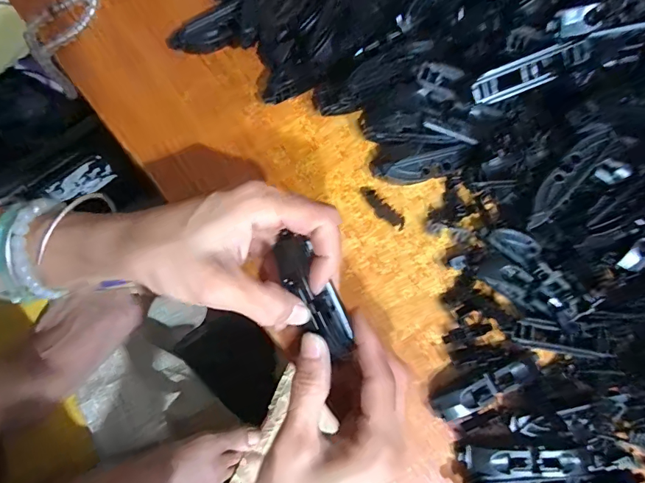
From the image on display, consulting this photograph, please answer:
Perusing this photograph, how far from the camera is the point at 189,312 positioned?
653mm

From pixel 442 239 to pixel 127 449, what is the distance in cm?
38.5

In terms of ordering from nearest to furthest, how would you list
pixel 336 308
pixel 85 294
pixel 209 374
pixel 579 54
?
pixel 336 308, pixel 579 54, pixel 85 294, pixel 209 374

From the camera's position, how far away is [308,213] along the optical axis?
0.198 meters

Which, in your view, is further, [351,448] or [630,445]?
[630,445]

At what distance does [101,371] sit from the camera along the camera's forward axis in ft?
1.433

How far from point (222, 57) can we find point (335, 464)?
278mm

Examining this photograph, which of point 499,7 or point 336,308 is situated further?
point 499,7

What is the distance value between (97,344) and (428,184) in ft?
1.180

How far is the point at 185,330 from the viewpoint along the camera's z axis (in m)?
0.676

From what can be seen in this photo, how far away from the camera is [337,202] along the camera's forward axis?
0.292m

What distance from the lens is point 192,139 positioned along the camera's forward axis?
28.9 centimetres

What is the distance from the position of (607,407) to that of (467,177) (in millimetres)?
178

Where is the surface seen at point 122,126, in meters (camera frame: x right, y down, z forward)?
(-0.139, -0.080, 0.286)

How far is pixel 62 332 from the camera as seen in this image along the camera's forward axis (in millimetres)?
405

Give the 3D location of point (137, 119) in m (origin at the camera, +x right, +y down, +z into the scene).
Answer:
(-0.130, -0.085, 0.289)

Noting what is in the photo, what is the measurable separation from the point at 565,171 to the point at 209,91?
252 millimetres

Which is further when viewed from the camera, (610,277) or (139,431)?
(139,431)

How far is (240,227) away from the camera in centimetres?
19.7

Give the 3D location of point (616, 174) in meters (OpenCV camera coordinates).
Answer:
(0.209, -0.047, 0.292)

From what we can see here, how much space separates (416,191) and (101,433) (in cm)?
39.9

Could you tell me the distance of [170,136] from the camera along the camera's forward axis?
0.287 meters

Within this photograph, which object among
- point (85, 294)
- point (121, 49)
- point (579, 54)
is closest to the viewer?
point (579, 54)
